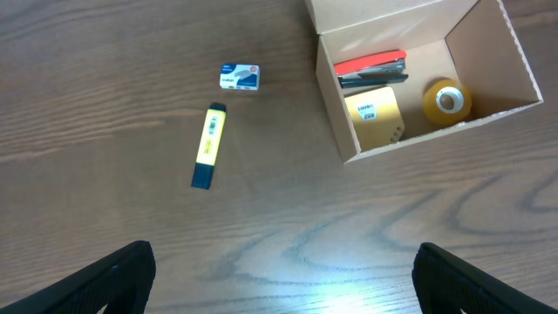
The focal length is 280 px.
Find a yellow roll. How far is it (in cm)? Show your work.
Position in the image: (446, 103)
Opposite edges: (430, 120), (464, 86)
Size in pixels = √((464 - 430)² + (120 - 86)²) = 48 px
Real size ≈ 5.9 cm
Distance = focal length · real size / size in pixels = 280 · 5.9 / 48 = 34.4 cm
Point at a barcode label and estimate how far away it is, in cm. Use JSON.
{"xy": [214, 119], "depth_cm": 38.4}
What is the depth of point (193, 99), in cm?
40.5
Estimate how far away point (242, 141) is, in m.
0.393
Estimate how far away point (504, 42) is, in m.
0.295
